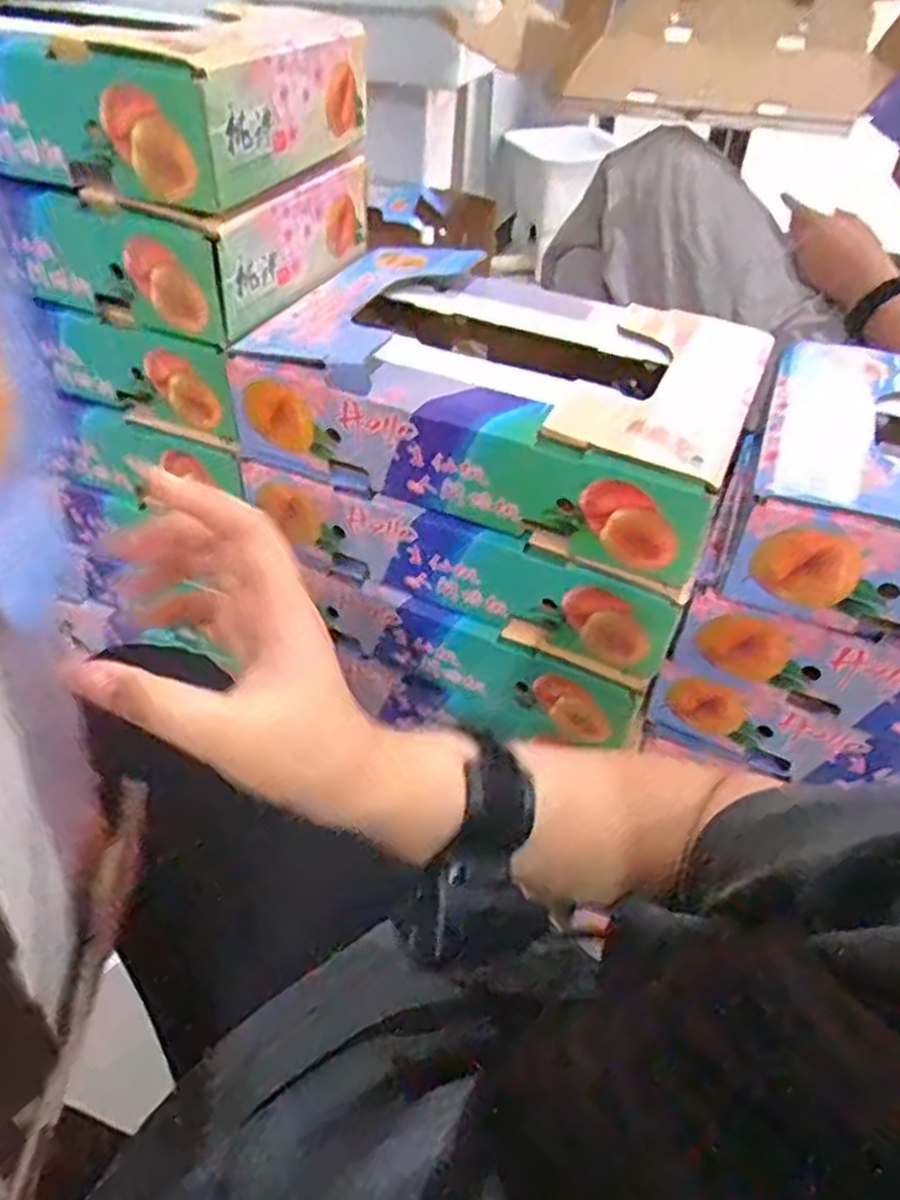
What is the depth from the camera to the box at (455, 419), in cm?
70.2
